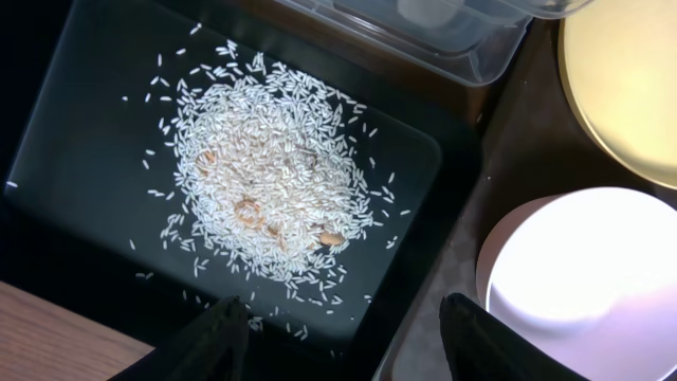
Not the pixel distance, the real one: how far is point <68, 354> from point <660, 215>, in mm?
The distance is about 375mm.
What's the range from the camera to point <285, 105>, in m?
It's 0.214m away.
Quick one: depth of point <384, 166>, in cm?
Roughly 21.8cm.
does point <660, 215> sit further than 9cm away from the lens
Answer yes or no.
Yes
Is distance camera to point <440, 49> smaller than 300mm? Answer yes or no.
Yes
